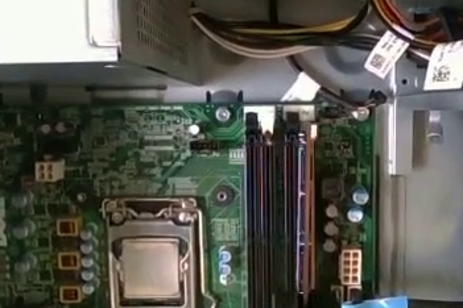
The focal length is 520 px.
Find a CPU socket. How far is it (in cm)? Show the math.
Position in the image: (154, 234)
Opposite edges: (109, 267), (204, 259)
Size in pixels = sqrt((204 - 109)^2 + (267 - 259)^2) = 95 px
Physical size: about 5.0 cm
Distance from the camera = focal length * physical size / size in pixels = 520 * 5.0 / 95 = 27.4 cm
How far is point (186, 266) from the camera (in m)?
0.277
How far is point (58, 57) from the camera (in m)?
0.132
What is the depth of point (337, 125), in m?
0.275
